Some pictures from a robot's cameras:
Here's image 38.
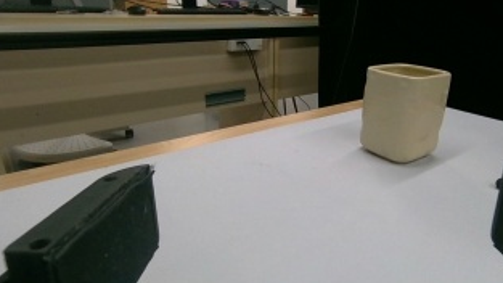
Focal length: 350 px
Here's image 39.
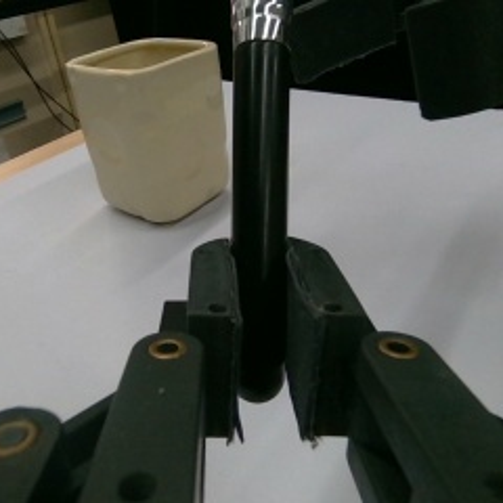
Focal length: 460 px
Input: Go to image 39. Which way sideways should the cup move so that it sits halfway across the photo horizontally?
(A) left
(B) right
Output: B
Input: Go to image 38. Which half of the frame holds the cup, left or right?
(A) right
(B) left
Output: A
